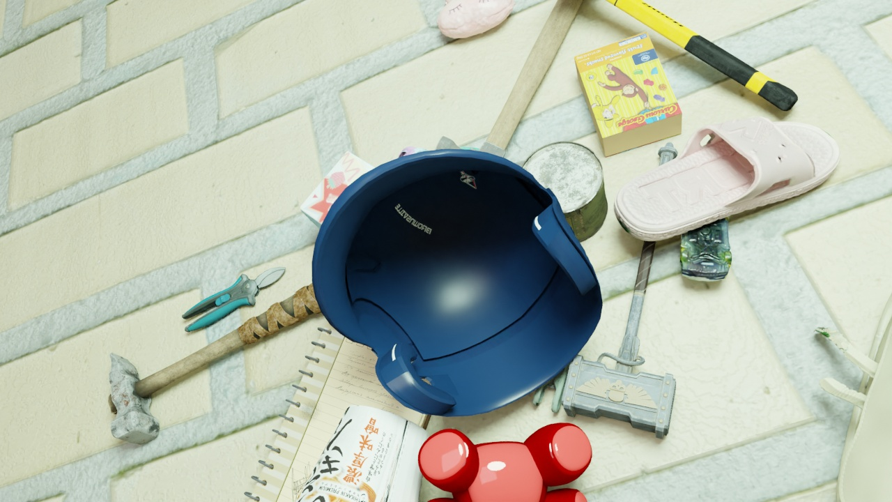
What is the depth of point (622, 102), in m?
0.733
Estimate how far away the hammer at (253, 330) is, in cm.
78.2
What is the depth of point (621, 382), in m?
0.640
